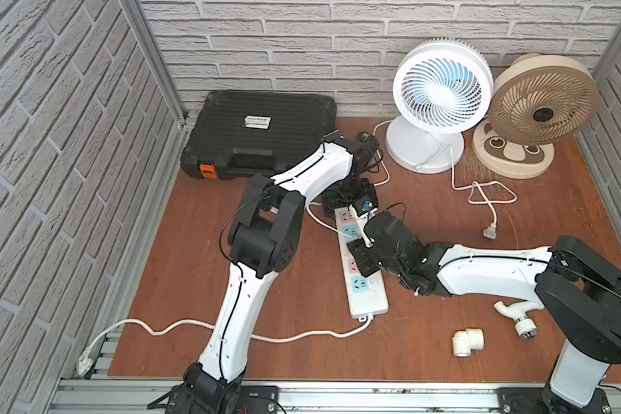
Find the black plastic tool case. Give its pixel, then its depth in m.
(235, 135), 1.099 m
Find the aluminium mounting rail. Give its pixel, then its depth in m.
(338, 411), 0.777 m
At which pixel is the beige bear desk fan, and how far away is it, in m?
(540, 102), 0.918 m
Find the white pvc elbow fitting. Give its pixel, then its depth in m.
(465, 341), 0.808 m
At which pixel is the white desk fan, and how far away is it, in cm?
(443, 87), 90.4 cm
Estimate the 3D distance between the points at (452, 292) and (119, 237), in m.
0.78
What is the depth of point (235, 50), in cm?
109.9
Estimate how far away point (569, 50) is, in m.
1.09
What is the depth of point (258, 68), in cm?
114.9
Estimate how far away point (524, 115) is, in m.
0.95
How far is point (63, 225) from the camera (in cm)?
77.3
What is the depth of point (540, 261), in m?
0.52
